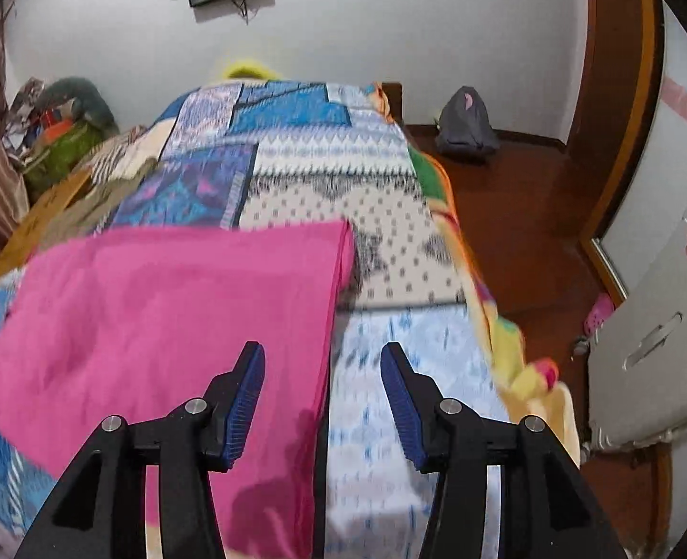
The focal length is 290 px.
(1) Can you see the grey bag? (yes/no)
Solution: Yes.
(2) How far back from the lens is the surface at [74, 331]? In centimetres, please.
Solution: 14.8
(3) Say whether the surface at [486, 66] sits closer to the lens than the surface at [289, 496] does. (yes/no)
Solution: No.
